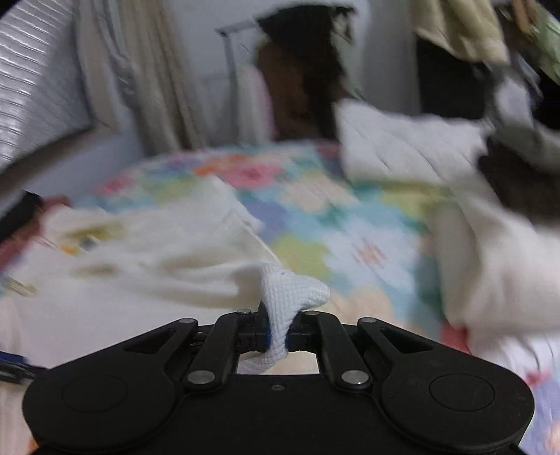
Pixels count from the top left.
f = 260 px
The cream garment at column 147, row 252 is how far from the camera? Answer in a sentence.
The photo places the cream garment at column 147, row 252 at a depth of 39.2 cm.
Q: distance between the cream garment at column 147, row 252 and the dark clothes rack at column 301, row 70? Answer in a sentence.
From the cream garment at column 147, row 252 to the dark clothes rack at column 301, row 70 it is 92.4 cm.
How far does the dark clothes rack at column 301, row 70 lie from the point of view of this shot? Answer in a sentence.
The camera sees the dark clothes rack at column 301, row 70 at a depth of 89.3 cm.
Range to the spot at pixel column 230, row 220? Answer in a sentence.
The distance between the lens and the spot at pixel column 230, row 220 is 40.6 cm.
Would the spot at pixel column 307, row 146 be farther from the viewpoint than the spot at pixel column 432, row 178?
Yep
